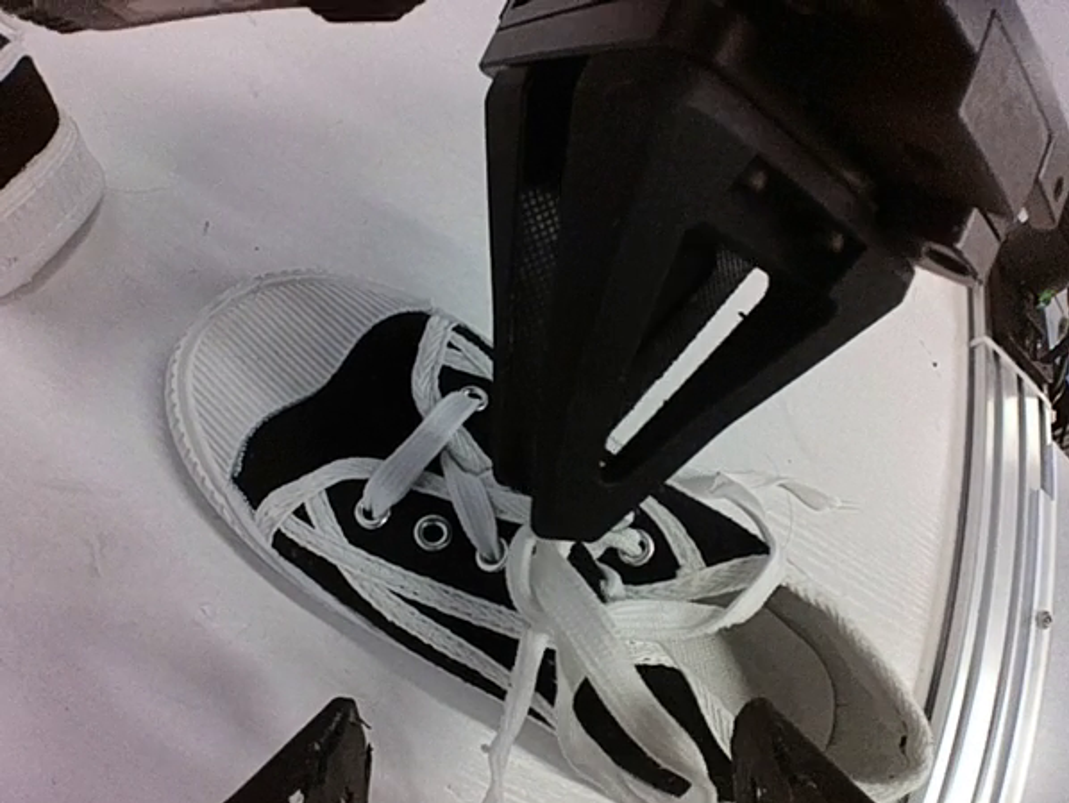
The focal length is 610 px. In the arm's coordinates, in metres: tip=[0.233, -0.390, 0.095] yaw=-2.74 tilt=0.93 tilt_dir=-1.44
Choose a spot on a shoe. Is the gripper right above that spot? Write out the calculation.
Shoe: pixel (328, 397)
Going straight down, the gripper lands at: (504, 716)
Error right in the picture ≈ -0.047 m
Error up in the picture ≈ 0.078 m
Picture right, in the arm's axes = (cos(yaw), sin(yaw)) = (cos(-2.74), sin(-2.74)) = (-0.920, -0.391)
Picture up, in the arm's axes = (-sin(yaw), cos(yaw)) = (0.391, -0.920)
Move = error right · picture right + error up · picture up = -0.047 · (-0.920, -0.391) + 0.078 · (0.391, -0.920) = (0.074, -0.053) m
Target = tip + move = (0.233, -0.390) + (0.074, -0.053) = (0.307, -0.443) m
Length of the move = √(0.074² + (-0.053)²) = 0.091 m
Lined up (within 0.02 m)? 0.091 ≥ 0.02, so no
